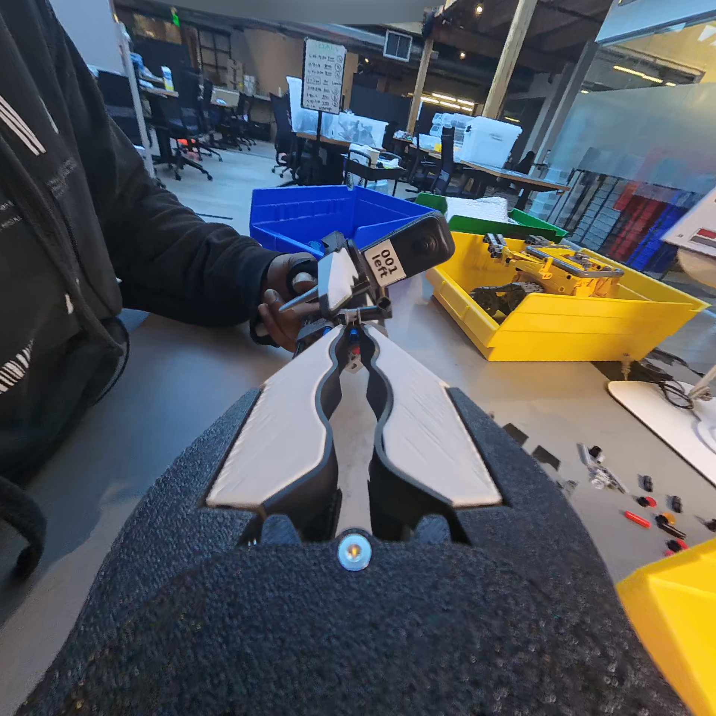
| distant one of the blue bin near (310,217), the yellow brick-built tracked vehicle near (550,271) | The blue bin |
| the grey table near (194,387) distance from viewpoint | 272 mm |
| estimated 3D distance, the point at (318,135) to the blue bin near (310,217) | 1912 mm |
| the yellow bin near (581,333) depth (from camera) | 375 mm |
